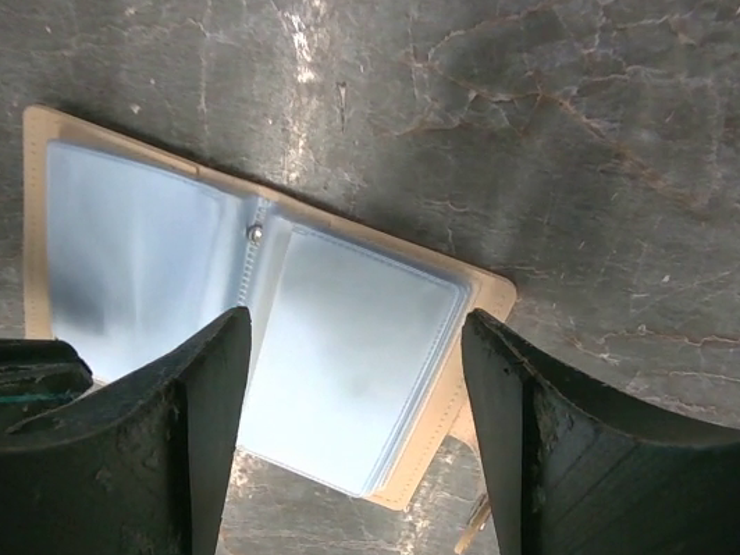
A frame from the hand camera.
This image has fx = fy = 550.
Query: Tell me the distance between the spot at [533, 138] and the spot at [251, 163]. [millimetres]
Result: 81
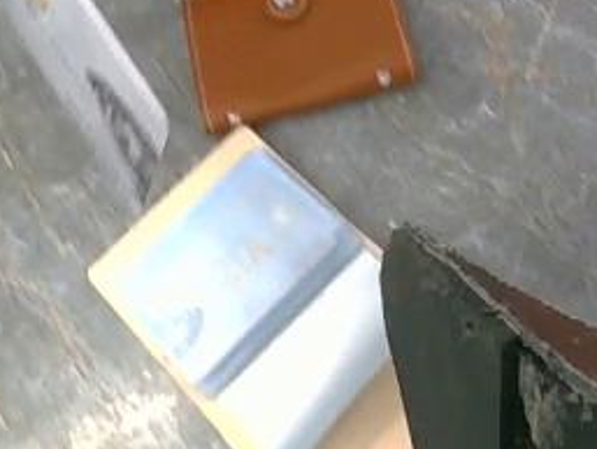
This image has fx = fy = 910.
Query: Tell me the distance between the spot at [235, 196] and the spot at [484, 203]. [millimetres]
Result: 110
